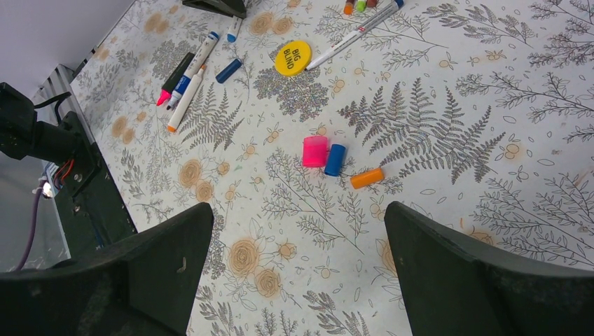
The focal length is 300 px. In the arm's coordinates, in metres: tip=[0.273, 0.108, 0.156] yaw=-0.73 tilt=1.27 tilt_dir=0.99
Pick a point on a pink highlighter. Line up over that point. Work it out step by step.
Pink highlighter: at (314, 143)
Spot straight below the gripper: (371, 244)
Offset right in the picture ~ -0.047 m
Offset up in the picture ~ 0.105 m
Picture right, in the arm's axes = (cos(yaw), sin(yaw)) = (cos(-0.73), sin(-0.73)) = (0.745, -0.667)
Picture up, in the arm's axes = (-sin(yaw), cos(yaw)) = (0.667, 0.745)
Move = offset right * picture right + offset up * picture up = -0.047 * (0.745, -0.667) + 0.105 * (0.667, 0.745) = (0.035, 0.110) m
Goal = tip + move = (0.273, 0.108) + (0.035, 0.110) = (0.308, 0.218) m
Length of the move = sqrt(0.035**2 + 0.110**2) = 0.115 m
Lined up before the move (within 0.02 m)? 0.115 >= 0.02, so no
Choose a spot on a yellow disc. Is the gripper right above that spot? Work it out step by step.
Yellow disc: at (293, 57)
Spot straight below the gripper: (371, 244)
Offset right in the picture ~ -0.075 m
Offset up in the picture ~ 0.234 m
Picture right, in the arm's axes = (cos(yaw), sin(yaw)) = (cos(-0.73), sin(-0.73)) = (0.745, -0.667)
Picture up, in the arm's axes = (-sin(yaw), cos(yaw)) = (0.667, 0.745)
Move = offset right * picture right + offset up * picture up = -0.075 * (0.745, -0.667) + 0.234 * (0.667, 0.745) = (0.100, 0.224) m
Goal = tip + move = (0.273, 0.108) + (0.100, 0.224) = (0.373, 0.332) m
Length of the move = sqrt(0.100**2 + 0.224**2) = 0.245 m
Lined up (within 0.02 m)? 0.245 >= 0.02, so no
